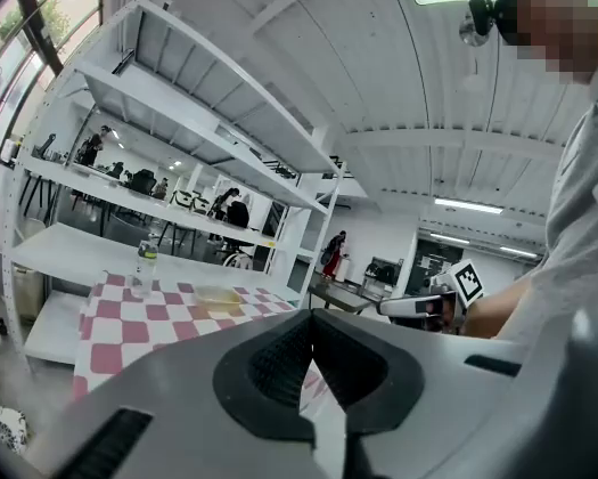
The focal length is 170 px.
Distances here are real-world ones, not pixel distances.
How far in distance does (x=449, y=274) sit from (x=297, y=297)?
1443 millimetres

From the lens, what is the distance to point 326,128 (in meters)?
2.006

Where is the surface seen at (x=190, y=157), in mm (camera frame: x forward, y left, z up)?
(1129, 838, 610)

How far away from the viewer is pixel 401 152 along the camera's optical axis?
89.21 inches

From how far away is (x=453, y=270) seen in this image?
8.79 inches

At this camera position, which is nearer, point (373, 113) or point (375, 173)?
point (373, 113)

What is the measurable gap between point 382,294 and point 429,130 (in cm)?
417.1

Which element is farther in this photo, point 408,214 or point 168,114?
point 408,214

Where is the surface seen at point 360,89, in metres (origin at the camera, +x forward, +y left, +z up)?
(1.467, -0.674, 1.683)

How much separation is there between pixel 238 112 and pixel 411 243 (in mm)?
5011

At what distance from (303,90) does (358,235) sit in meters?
4.190

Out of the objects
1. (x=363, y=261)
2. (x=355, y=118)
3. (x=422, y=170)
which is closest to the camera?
(x=355, y=118)

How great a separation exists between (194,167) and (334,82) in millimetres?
5968

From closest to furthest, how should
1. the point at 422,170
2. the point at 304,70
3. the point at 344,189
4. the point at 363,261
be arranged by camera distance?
the point at 304,70 < the point at 422,170 < the point at 344,189 < the point at 363,261

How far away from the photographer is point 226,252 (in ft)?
11.162

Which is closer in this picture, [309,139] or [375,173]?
[309,139]

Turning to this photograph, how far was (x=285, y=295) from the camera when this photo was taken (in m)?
1.466

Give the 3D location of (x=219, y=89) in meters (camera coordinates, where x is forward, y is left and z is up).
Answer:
(0.862, 0.549, 0.985)

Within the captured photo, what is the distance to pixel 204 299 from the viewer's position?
1.752 ft

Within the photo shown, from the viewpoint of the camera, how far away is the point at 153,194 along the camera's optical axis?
3221mm

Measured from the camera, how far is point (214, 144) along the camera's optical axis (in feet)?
2.408

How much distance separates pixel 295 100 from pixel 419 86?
4.533 feet

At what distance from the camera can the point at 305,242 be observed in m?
5.561
